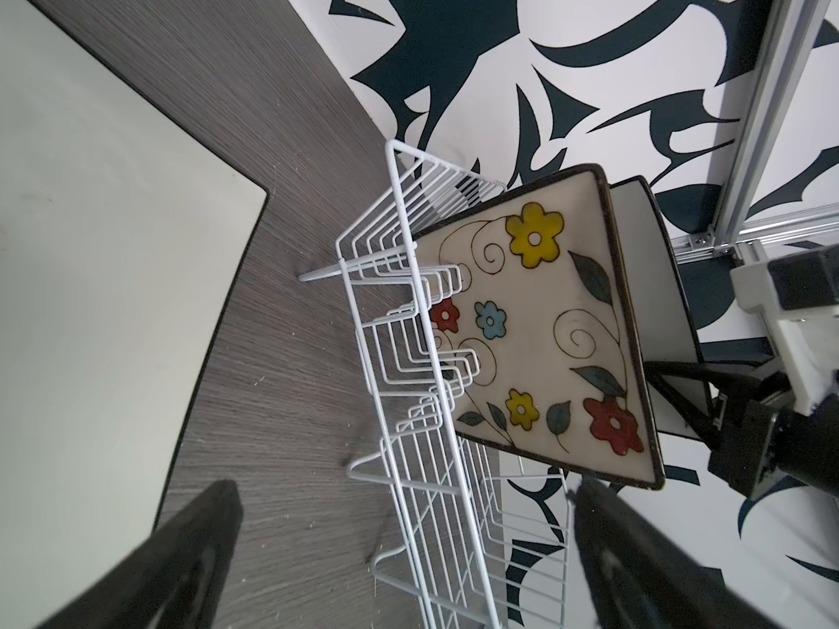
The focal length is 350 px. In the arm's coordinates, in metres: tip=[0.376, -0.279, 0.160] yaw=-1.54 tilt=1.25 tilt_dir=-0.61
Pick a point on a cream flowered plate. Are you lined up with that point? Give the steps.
Cream flowered plate: pixel (539, 326)
Going straight down, the gripper lands at: (118, 488)
Gap right in the picture ≈ 0.201 m
Gap up in the picture ≈ 0.103 m
Picture right, in the arm's axes = (cos(yaw), sin(yaw)) = (cos(-1.54), sin(-1.54)) = (0.031, -1.000)
Picture up, in the arm's axes = (-sin(yaw), cos(yaw)) = (1.000, 0.031)
Move = gap right · picture right + gap up · picture up = 0.201 · (0.031, -1.000) + 0.103 · (1.000, 0.031) = (0.109, -0.198) m
New position = tip + move = (0.376, -0.279) + (0.109, -0.198) = (0.485, -0.477) m
Distance to move = √(0.109² + (-0.198)²) = 0.226 m
Lined up (within 0.02 m)? 0.226 ≥ 0.02, so no
